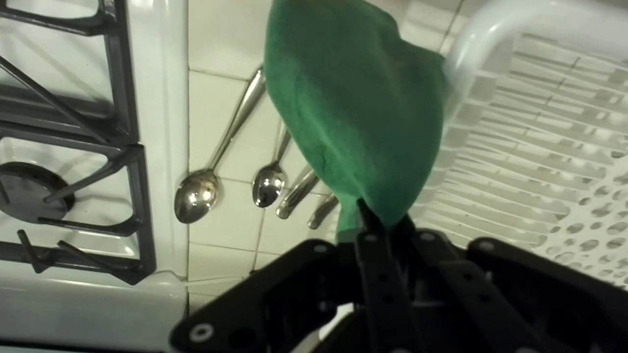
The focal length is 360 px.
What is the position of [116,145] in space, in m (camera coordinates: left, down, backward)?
(0.188, -0.031, -0.339)

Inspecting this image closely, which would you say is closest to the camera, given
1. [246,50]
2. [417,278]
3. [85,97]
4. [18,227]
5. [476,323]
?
[476,323]

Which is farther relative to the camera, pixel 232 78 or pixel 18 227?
pixel 18 227

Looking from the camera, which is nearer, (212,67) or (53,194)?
(212,67)

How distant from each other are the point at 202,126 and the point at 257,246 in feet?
0.572

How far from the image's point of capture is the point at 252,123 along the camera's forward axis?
32.8cm

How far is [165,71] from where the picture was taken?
302 mm

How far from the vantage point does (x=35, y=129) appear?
13.25 inches

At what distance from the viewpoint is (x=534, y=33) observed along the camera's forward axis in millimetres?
166

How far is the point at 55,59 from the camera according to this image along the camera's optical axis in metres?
0.327

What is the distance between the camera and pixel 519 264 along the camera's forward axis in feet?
0.360

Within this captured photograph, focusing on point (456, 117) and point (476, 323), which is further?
point (456, 117)

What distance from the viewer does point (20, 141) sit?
1.233 ft

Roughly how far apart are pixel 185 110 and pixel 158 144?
53 millimetres

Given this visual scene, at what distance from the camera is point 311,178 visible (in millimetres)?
365

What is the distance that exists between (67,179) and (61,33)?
0.176m

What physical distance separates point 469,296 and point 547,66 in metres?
0.278

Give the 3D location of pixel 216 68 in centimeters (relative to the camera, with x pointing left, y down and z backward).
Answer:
(8.2, -9.1, -29.6)

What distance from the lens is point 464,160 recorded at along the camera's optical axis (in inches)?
13.77

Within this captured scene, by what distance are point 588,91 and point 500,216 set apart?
148 millimetres

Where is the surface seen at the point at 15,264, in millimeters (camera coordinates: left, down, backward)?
(397, 114, -477)

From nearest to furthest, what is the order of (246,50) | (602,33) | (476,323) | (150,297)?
(476,323)
(602,33)
(246,50)
(150,297)

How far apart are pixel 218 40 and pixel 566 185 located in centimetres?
36.0
